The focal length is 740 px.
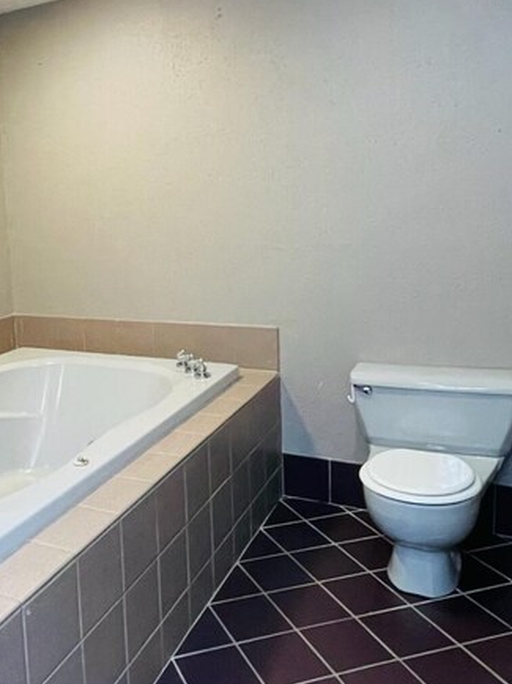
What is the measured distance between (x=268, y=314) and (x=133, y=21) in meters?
1.27

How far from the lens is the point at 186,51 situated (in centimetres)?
297

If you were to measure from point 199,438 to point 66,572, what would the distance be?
0.85 metres

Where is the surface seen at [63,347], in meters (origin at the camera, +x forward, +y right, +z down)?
(3.39, -0.90, 0.03)

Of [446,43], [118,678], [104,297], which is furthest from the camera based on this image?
[104,297]

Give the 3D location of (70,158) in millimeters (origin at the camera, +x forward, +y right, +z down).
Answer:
(3241, -811, -784)

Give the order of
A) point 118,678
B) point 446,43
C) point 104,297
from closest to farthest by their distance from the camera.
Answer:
point 118,678, point 446,43, point 104,297

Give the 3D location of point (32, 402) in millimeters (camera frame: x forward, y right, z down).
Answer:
(3053, -953, 260)

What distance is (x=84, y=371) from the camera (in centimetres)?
309

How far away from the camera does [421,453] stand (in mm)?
2560

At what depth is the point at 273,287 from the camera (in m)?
2.99

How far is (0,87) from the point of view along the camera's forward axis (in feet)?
10.9

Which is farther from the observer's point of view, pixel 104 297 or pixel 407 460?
pixel 104 297

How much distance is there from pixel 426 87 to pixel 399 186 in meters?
0.32

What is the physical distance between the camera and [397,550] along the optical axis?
243 cm

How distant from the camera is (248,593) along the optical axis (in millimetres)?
2381

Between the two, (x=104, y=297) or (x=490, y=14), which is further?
(x=104, y=297)

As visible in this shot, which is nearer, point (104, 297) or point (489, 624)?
point (489, 624)

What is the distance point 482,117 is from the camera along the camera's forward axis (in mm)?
2612

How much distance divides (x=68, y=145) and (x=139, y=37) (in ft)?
1.74

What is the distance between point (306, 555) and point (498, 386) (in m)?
0.88

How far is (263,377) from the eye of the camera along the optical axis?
9.77ft

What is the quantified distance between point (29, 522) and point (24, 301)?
2040 mm
